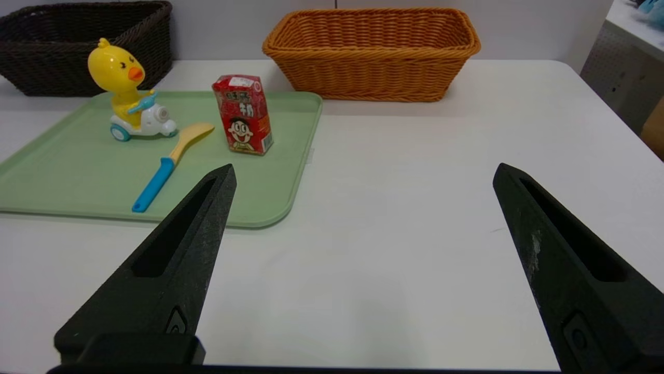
Input: Estimate the camera's range to the carton at (242, 114). (Unit: centimetres)
Output: ~38.3 cm.
Input: What's the overall length of the carton at (242, 114)? (Unit: centimetres)
Output: ~9.3 cm.
Input: please estimate depth for the tray at (78, 172)
(Unit: centimetres)
Output: ~41.1 cm.
